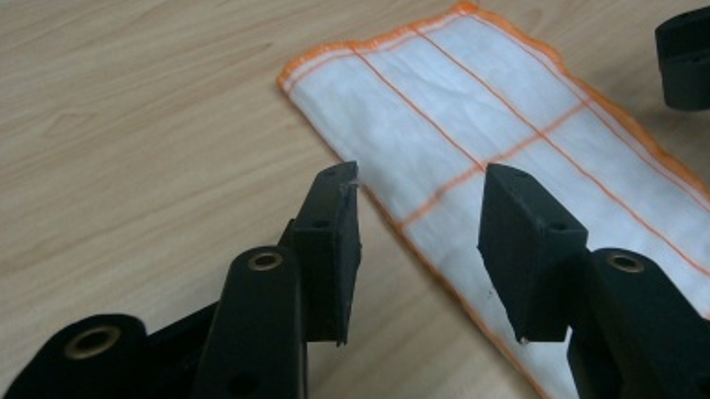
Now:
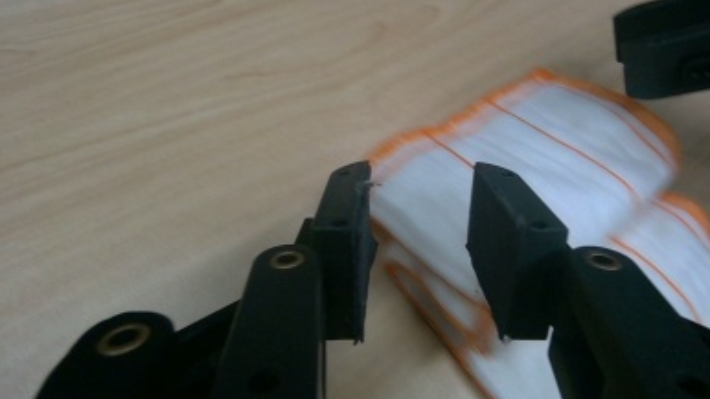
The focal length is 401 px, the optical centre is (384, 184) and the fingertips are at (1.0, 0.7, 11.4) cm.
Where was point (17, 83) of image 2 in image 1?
[80, 149]
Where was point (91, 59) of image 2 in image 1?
[149, 117]
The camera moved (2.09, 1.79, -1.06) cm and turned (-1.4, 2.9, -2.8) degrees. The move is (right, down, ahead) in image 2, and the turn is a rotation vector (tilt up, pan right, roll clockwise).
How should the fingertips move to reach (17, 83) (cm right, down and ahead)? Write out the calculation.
In image 1: (80, 149)
Lens distortion: small
Corrected for the turn = (80, 149) rotated by (1.4, -2.9, 2.8) degrees = (48, 121)
Shift in y = 121 - 83 = 38 px
Pixels from centre = 121 - 184 = -63 px
Depth = (focal length * move down - pixels from centre * move ahead) / shift = (401 * 1.79 - (-63) * (-1.06)) / 38 = (717.79 - 66.78) / 38 = 651.01 / 38 = 17.1 cm
Right of the camera ~ -15.8 cm
Down from the camera ~ -4.3 cm
From the fingertips = (right, down, depth) - fingertips = (-15.8, -4.3, 17.1) - (1.0, 0.7, 11.4) = (-16.8, -5.0, 5.7) cm
Between the fingers? no
